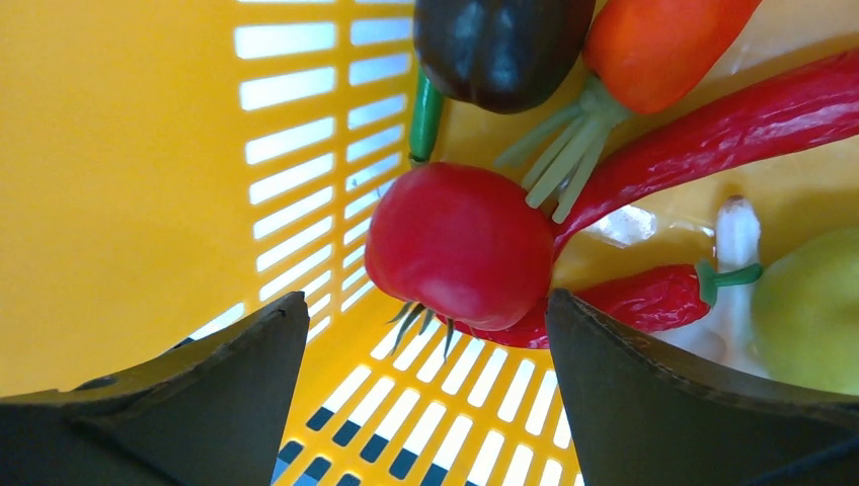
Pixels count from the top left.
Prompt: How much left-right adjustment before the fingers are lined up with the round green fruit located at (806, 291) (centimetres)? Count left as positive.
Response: -12.2

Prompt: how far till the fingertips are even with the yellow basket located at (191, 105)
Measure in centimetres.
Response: 2.2

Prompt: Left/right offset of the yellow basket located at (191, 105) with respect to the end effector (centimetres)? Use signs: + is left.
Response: +6.2

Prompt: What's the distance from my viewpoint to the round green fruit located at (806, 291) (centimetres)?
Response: 13.6

